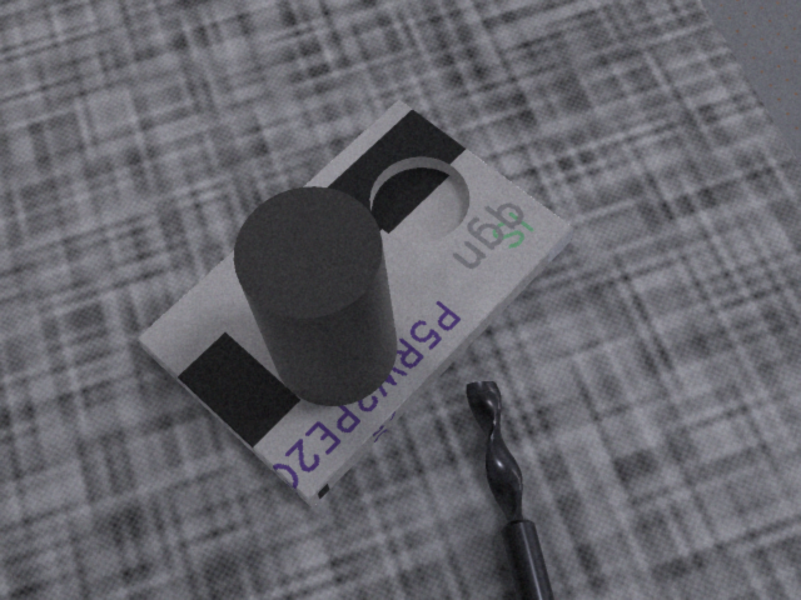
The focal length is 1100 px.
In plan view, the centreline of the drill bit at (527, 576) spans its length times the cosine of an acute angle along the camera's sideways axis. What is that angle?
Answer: 78 deg.
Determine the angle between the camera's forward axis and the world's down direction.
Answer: 26 deg.
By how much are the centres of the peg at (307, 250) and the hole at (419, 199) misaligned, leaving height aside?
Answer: 60 millimeters.
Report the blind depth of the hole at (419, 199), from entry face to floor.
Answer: 7 millimeters.
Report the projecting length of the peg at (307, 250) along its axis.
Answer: 64 millimeters.
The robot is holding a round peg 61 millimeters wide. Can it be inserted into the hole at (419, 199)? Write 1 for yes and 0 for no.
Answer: 0
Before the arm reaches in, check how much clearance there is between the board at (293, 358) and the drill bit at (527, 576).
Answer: 10 millimeters.
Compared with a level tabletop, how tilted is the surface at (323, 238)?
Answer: 0 deg.
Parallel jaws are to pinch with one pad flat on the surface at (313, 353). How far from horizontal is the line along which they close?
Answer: 0 deg.
